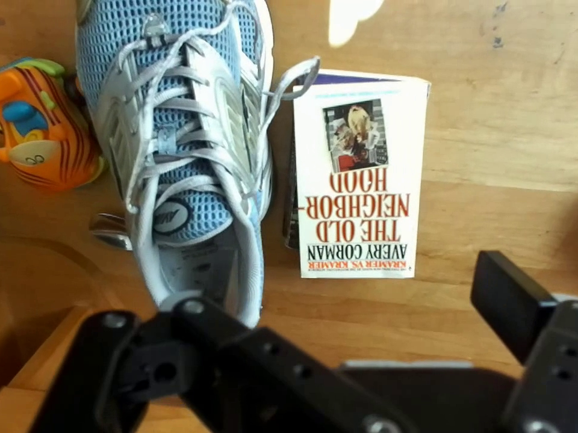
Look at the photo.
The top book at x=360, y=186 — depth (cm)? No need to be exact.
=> 38 cm
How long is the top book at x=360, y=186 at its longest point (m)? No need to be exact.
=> 0.18 m
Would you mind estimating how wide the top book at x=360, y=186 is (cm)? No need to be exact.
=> 11 cm
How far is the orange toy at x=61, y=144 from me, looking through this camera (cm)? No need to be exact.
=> 39 cm
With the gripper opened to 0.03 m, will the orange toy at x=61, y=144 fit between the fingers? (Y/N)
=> N
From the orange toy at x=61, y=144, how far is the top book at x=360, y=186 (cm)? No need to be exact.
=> 26 cm
